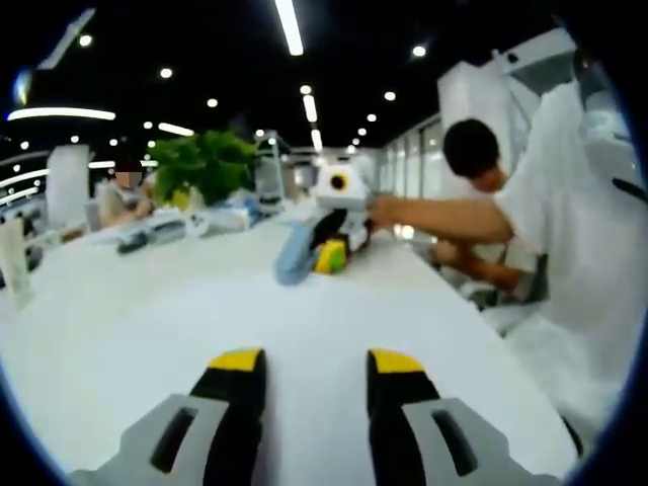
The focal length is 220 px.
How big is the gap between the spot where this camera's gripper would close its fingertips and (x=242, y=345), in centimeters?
5.3

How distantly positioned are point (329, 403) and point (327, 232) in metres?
0.237

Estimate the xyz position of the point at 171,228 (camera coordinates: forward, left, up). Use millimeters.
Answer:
(464, 395, 63)

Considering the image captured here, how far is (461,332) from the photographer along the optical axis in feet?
0.446

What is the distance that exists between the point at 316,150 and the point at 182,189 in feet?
21.767

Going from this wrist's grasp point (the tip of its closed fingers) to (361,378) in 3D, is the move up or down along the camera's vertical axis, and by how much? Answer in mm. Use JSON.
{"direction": "down", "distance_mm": 21}

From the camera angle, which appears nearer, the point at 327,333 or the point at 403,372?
the point at 403,372

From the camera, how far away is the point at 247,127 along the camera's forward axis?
1507mm

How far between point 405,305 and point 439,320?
36 mm

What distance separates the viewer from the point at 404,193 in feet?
16.596

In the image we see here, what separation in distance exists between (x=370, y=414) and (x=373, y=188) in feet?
1.008

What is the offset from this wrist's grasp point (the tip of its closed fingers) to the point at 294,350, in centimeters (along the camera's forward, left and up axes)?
(0.5, 1.6, -1.3)

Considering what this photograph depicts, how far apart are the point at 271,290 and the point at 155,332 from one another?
0.120 m

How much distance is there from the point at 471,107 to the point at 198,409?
282.8 cm

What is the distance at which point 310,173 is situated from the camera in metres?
6.463

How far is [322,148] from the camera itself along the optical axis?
6.428 metres

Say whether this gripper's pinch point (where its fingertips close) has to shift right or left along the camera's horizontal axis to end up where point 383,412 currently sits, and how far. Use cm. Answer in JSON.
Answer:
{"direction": "right", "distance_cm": 2.5}

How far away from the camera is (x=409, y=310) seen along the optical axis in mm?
174

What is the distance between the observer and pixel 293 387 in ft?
0.326

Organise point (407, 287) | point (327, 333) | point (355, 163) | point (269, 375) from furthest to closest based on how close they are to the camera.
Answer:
point (355, 163) → point (407, 287) → point (327, 333) → point (269, 375)

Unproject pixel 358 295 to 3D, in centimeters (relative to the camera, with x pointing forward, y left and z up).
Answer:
(20.2, -3.5, -4.1)

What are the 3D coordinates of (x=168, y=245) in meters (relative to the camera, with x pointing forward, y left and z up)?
(0.364, 0.317, 0.014)

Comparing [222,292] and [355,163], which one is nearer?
[222,292]

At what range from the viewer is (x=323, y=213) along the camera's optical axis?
328 mm

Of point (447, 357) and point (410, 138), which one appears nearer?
point (447, 357)

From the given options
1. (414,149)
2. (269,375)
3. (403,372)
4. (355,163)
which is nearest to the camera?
(403,372)

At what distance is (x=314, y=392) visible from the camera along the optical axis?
97 mm
